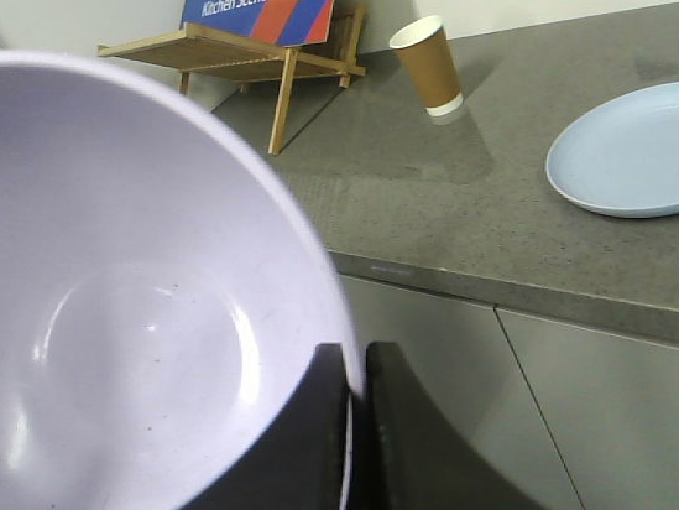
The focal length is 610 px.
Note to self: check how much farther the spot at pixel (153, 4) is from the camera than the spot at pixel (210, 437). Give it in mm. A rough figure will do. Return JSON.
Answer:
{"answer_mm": 1263}
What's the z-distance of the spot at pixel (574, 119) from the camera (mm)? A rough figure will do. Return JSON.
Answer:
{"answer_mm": 776}
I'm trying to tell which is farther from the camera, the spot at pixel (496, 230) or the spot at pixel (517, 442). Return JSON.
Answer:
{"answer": "spot at pixel (517, 442)"}
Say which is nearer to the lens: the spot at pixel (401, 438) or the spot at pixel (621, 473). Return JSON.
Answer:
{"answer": "spot at pixel (401, 438)"}
